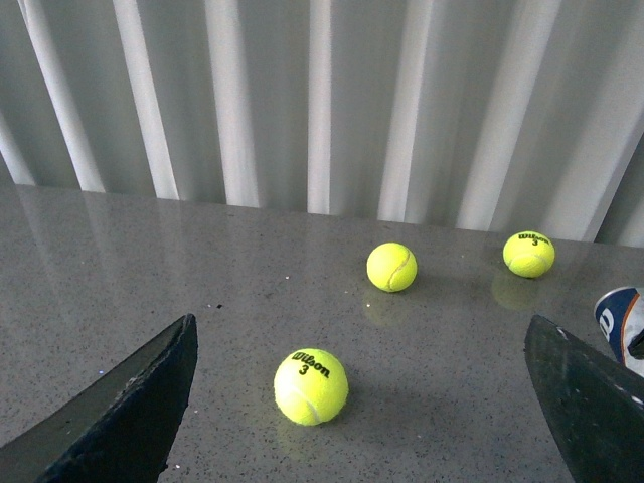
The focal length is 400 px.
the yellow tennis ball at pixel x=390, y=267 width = 6.6 cm
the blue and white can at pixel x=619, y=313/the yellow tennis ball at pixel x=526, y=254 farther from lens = the yellow tennis ball
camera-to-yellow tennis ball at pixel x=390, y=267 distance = 52.3 cm
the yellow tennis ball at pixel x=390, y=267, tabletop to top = 6.0 cm
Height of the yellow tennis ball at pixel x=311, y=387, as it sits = 6.2 cm
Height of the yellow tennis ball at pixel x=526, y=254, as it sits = 5.8 cm
